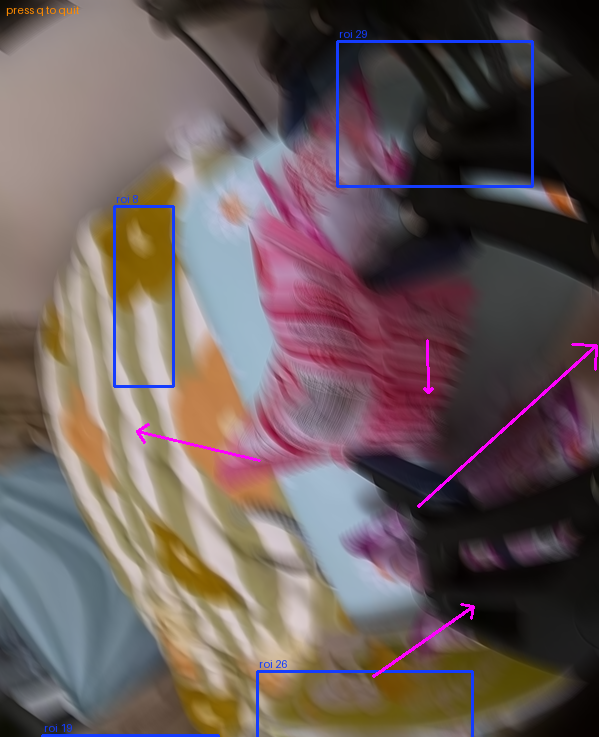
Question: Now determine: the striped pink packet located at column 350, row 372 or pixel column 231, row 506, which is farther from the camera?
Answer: pixel column 231, row 506

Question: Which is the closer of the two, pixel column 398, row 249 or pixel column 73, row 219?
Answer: pixel column 398, row 249

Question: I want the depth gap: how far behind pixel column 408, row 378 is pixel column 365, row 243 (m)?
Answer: about 0.048 m

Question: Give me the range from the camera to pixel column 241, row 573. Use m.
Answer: about 0.444 m

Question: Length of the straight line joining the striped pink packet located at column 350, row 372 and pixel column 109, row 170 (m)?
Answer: about 0.883 m

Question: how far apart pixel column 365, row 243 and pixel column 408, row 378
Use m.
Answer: about 0.092 m

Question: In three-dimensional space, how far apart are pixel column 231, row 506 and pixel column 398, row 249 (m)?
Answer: about 0.499 m

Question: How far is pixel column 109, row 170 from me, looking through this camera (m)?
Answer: about 0.536 m

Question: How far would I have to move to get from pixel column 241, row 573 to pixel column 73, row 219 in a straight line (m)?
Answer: about 1.069 m

